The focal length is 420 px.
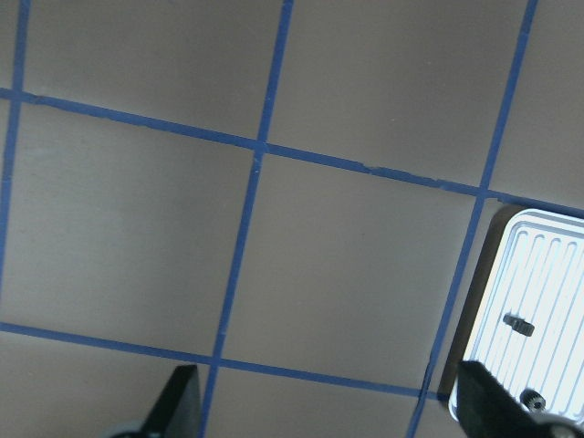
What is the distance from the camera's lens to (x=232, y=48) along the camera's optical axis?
0.409m

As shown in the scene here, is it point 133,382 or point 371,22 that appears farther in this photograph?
point 133,382

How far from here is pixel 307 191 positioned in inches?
17.29

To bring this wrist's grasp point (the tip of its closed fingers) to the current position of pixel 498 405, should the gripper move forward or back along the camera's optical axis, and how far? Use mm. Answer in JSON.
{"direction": "back", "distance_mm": 45}

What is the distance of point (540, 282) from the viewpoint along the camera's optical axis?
0.471 meters

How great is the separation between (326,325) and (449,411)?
0.186 m

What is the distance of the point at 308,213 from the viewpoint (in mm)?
444

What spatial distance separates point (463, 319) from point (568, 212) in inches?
6.44

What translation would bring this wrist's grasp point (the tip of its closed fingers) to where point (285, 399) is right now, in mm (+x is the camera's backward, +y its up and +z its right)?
(-323, -147, -22)

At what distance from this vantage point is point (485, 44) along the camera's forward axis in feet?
1.382

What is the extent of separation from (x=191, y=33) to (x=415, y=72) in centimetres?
22.2

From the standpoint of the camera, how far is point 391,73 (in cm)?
42.1

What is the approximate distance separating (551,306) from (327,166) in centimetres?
30.1

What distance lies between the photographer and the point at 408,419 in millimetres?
496

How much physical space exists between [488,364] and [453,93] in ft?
1.005

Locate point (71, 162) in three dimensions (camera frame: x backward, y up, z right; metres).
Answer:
(-0.421, 0.056, -0.220)

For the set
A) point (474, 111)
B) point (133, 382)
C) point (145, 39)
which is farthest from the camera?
point (133, 382)

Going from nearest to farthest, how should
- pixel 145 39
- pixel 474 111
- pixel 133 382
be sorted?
1. pixel 145 39
2. pixel 474 111
3. pixel 133 382

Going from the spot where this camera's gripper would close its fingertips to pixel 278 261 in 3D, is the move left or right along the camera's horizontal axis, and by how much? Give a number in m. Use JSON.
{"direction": "left", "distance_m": 0.028}

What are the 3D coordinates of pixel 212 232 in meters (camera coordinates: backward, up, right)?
(-0.442, -0.014, -0.085)

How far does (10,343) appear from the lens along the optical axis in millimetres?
453

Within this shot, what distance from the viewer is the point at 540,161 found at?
1.466 ft

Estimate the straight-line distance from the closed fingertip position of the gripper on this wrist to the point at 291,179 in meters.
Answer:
0.293

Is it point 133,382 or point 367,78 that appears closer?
point 367,78

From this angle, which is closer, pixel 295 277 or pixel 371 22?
pixel 371 22

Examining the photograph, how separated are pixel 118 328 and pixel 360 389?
0.278 m

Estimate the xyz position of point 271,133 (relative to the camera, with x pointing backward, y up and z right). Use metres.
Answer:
(-0.426, 0.086, -0.023)
